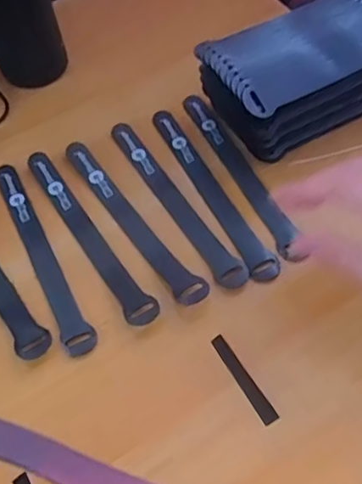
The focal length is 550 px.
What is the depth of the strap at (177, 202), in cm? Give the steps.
Endpoints: (111, 129), (241, 287)
True size ≈ 17.2 cm
Size in pixels = √((241 - 111)² + (287 - 129)²) = 205 px
Distance from the camera = focal length × true size / size in pixels = 550 × 17.2 / 205 = 46.1 cm
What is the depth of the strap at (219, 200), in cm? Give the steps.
Endpoints: (163, 110), (273, 280)
True size ≈ 17.2 cm
Size in pixels = √((273 - 163)² + (280 - 110)²) = 202 px
Distance from the camera = focal length × true size / size in pixels = 550 × 17.2 / 202 = 46.8 cm
